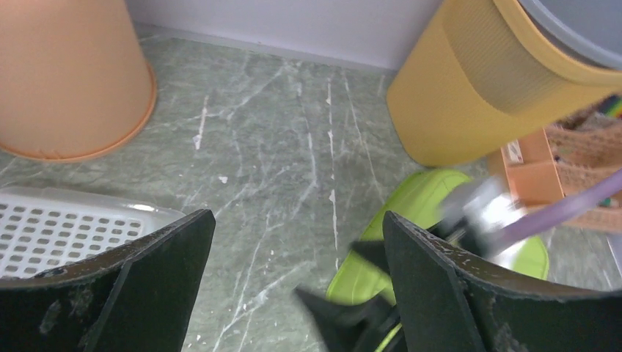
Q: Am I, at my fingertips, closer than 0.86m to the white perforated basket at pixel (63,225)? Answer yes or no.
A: Yes.
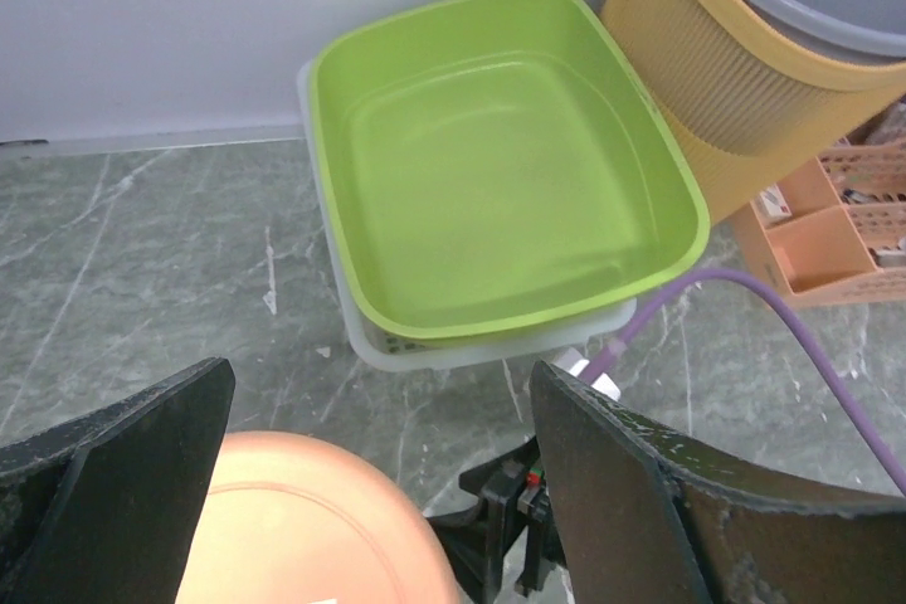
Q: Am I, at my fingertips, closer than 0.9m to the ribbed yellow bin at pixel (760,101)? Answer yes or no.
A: Yes.
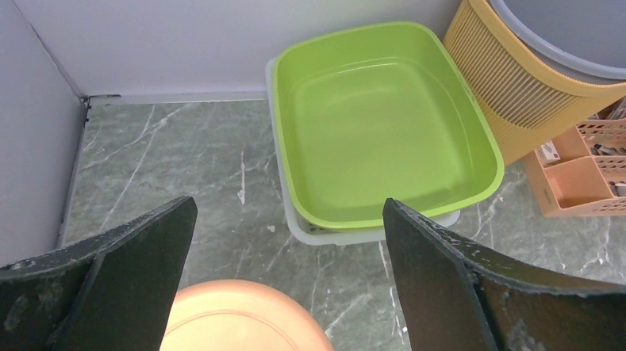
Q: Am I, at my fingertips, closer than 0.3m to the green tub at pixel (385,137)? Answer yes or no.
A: No.
